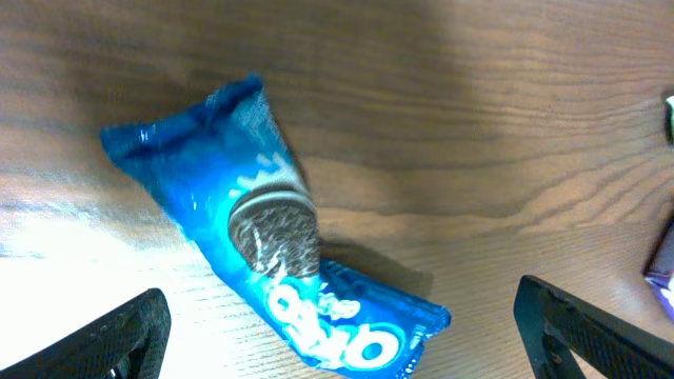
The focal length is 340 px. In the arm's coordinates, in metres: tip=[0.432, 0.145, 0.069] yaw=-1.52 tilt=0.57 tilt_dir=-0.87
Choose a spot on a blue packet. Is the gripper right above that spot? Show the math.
Blue packet: at (206, 158)
Going straight down, the gripper lands at: (280, 265)
Error right in the picture ≈ -0.027 m
Error up in the picture ≈ 0.042 m
Picture right, in the arm's axes = (cos(yaw), sin(yaw)) = (cos(-1.52), sin(-1.52)) = (0.051, -0.999)
Picture up, in the arm's axes = (-sin(yaw), cos(yaw)) = (0.999, 0.051)
Move = error right × picture right + error up × picture up = -0.027 × (0.051, -0.999) + 0.042 × (0.999, 0.051) = (0.041, 0.029) m
Target = tip + move = (0.432, 0.145) + (0.041, 0.029) = (0.473, 0.174) m
Distance to move = √(0.041² + 0.029²) = 0.050 m
Lined up (within 0.02 m)? 0.050 ≥ 0.02, so no
